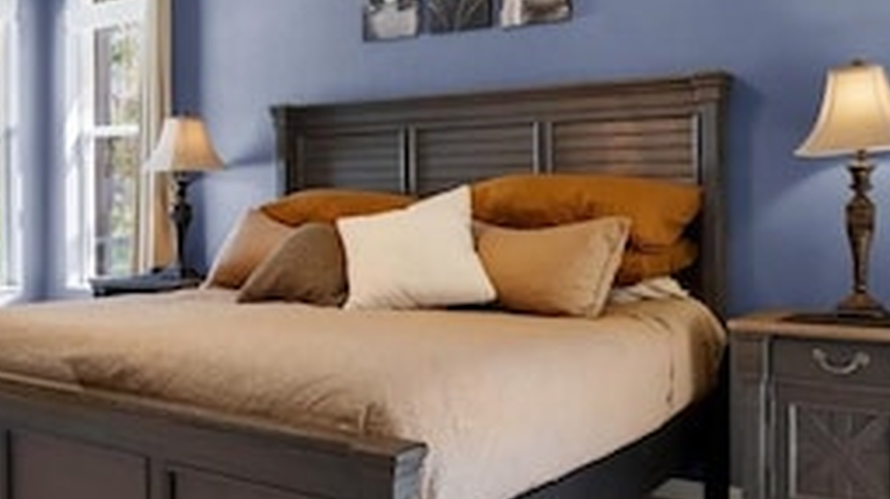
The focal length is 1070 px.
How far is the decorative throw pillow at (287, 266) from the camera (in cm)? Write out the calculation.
Endpoints: (238, 291), (348, 290)
Real size ≈ 37.9 cm
Size in the image = sqrt((348 - 238)^2 + (291 - 290)^2) = 110 px
Depth = focal length * real size / size in the image = 1070 * 37.9 / 110 = 368.7 cm
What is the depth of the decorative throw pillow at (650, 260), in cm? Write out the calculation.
Endpoints: (619, 264), (696, 261)
Real size ≈ 25.8 cm
Size in the image = sqrt((696 - 619)^2 + (264 - 261)^2) = 77 px
Depth = focal length * real size / size in the image = 1070 * 25.8 / 77 = 358.5 cm
